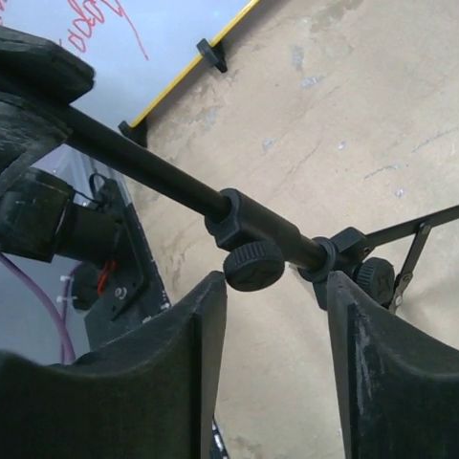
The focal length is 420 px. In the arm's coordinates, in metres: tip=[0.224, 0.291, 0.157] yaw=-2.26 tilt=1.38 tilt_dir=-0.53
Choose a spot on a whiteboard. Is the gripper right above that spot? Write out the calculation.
Whiteboard: at (134, 37)
Going straight down, the gripper lands at: (276, 278)
Gap right in the image: about -0.253 m
Gap up in the image: about 0.358 m
Image right, in the arm's axes = (cos(yaw), sin(yaw)) = (cos(-2.26), sin(-2.26)) = (-0.636, -0.772)
Image up, in the arm's axes = (-sin(yaw), cos(yaw)) = (0.772, -0.636)
Move = gap right * image right + gap up * image up = -0.253 * (-0.636, -0.772) + 0.358 * (0.772, -0.636) = (0.437, -0.032) m
Target = tip + move = (0.224, 0.291) + (0.437, -0.032) = (0.661, 0.259) m
Length of the move = sqrt(0.437^2 + (-0.032)^2) = 0.438 m
Lined up (within 0.02 m)? 0.438 >= 0.02, so no
